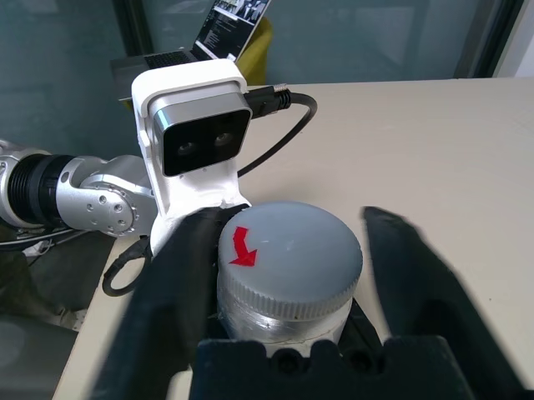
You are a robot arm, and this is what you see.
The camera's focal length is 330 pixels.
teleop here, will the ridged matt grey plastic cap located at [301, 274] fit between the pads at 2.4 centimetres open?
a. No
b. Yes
a
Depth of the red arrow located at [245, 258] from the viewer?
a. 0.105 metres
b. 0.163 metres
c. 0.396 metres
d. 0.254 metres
a
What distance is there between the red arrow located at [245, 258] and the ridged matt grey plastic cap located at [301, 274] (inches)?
0.7 inches.
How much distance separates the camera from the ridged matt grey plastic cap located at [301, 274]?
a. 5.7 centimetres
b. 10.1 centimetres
b
